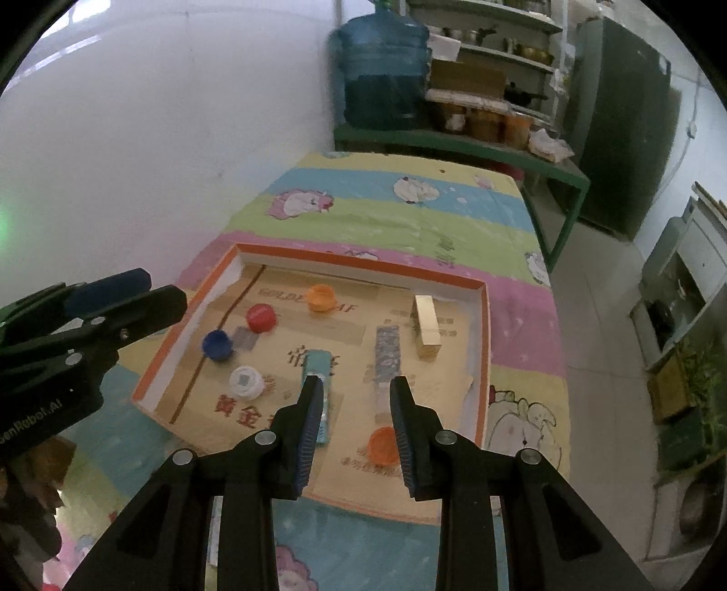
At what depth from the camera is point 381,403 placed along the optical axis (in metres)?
0.213

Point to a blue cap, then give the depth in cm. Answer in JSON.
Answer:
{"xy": [217, 344], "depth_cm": 24.7}

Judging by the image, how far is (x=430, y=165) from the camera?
1.789ft

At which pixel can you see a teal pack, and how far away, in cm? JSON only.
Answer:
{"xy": [318, 364], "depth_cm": 23.5}

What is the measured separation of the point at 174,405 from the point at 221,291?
147 millimetres

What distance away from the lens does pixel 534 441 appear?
19.2 centimetres

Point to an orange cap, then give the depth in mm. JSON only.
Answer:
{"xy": [321, 298], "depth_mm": 287}

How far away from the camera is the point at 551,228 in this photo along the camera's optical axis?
1.308 m

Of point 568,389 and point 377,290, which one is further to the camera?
point 568,389

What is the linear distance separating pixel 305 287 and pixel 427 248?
0.541 feet

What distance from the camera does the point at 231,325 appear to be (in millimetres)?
275

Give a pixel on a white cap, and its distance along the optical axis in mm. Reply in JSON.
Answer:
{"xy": [246, 382], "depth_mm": 225}

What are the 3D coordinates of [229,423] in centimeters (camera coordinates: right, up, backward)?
(-11.4, -9.9, -21.4)

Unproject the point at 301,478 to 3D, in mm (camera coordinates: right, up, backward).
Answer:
(-17, -49, -71)

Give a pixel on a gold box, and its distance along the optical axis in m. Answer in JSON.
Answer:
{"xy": [426, 325], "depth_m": 0.252}

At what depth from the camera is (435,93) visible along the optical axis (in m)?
0.631

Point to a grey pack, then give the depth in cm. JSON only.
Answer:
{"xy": [386, 350], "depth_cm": 23.2}

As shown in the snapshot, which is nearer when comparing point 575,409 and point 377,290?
point 377,290

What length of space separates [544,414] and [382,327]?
17.8 cm

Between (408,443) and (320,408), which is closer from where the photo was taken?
(408,443)

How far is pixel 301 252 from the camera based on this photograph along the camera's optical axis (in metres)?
0.308

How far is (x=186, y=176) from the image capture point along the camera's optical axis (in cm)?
31.2

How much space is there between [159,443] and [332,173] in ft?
1.775
